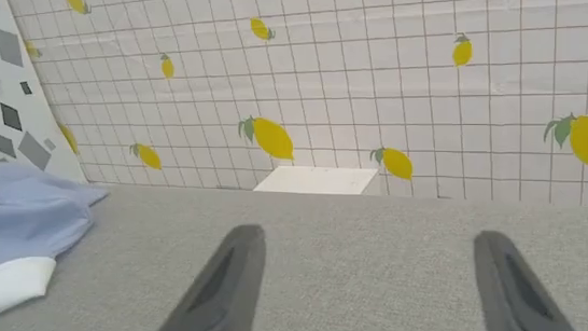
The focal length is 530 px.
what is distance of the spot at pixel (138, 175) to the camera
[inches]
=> 51.1
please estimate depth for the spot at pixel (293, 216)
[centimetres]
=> 43.2
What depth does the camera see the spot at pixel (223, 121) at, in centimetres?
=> 110.7
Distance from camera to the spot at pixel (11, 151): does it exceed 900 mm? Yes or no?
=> Yes.
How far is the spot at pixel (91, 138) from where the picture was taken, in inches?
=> 51.8
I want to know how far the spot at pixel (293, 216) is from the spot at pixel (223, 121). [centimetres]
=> 70.2
